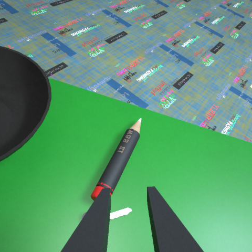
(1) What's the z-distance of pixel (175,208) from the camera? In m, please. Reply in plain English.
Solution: The camera sees pixel (175,208) at a depth of 0.223 m.
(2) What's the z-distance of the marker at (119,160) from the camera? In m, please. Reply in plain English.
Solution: The camera sees the marker at (119,160) at a depth of 0.223 m.
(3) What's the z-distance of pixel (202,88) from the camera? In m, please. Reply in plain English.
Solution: The camera sees pixel (202,88) at a depth of 0.348 m.
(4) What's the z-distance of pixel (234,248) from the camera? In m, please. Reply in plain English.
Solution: The camera sees pixel (234,248) at a depth of 0.210 m.
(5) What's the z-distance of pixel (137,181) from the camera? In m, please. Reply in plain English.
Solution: The camera sees pixel (137,181) at a depth of 0.233 m.
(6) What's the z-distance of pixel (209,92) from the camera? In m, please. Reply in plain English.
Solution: The camera sees pixel (209,92) at a depth of 0.344 m.
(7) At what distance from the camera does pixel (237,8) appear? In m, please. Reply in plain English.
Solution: The distance between the lens and pixel (237,8) is 0.573 m.
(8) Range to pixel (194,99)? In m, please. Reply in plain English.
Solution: The z-distance from the camera to pixel (194,99) is 0.328 m.
